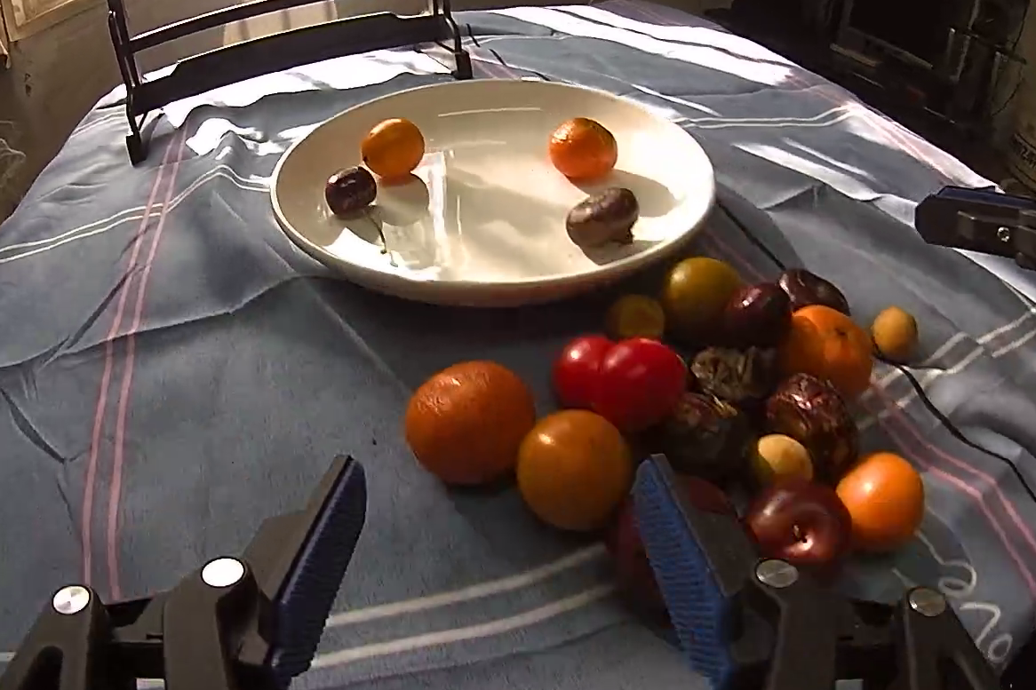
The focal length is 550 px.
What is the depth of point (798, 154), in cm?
39.8
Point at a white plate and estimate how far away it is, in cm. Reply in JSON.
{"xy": [683, 166], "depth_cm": 31.1}
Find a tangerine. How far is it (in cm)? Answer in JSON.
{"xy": [583, 148], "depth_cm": 31.3}
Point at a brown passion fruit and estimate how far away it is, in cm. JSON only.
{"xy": [601, 217], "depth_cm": 25.5}
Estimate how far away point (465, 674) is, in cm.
13.5
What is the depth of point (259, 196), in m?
0.334
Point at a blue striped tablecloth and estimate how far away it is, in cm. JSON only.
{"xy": [150, 388], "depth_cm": 21.6}
